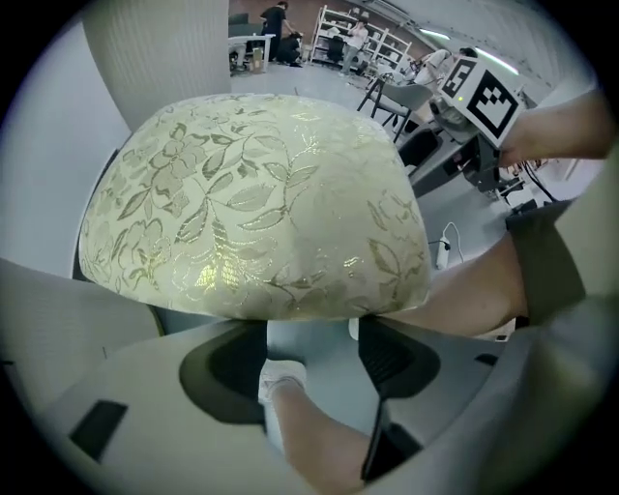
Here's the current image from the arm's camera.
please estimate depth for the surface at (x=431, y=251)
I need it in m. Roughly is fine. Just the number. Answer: 0.61
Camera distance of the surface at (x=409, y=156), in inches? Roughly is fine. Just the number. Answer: 7
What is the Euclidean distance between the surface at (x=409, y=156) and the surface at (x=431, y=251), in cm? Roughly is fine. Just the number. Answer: 64
